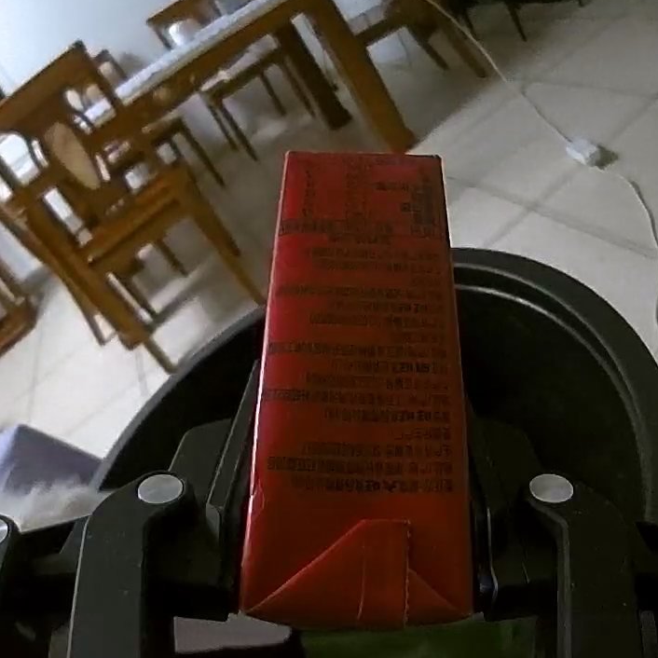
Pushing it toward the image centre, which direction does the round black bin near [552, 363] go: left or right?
left
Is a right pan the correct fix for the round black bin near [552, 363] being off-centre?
yes
